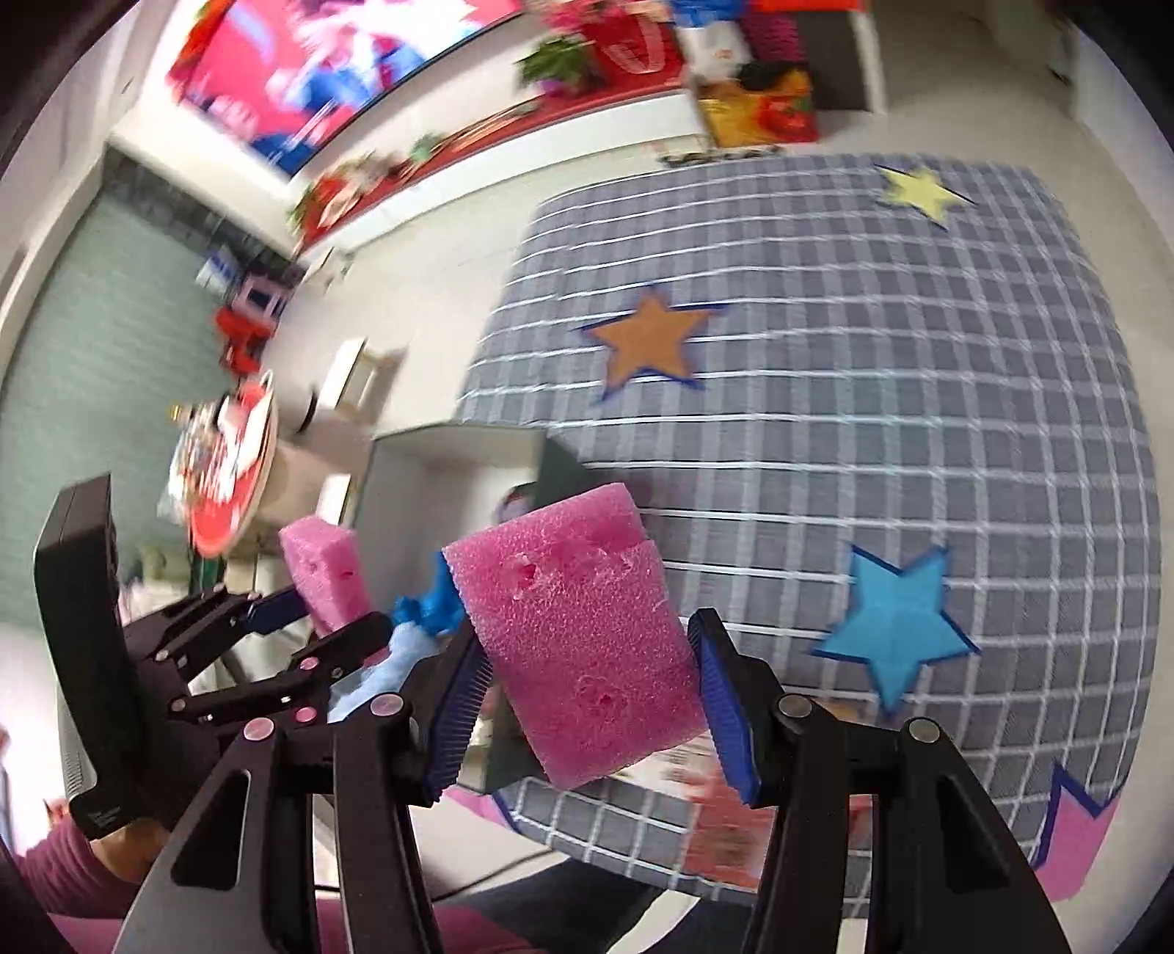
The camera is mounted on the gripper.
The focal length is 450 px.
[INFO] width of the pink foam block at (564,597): 4.7 cm
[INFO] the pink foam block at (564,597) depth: 10.7 cm
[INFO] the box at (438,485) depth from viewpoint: 48.0 cm
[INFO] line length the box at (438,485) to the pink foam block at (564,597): 40.9 cm
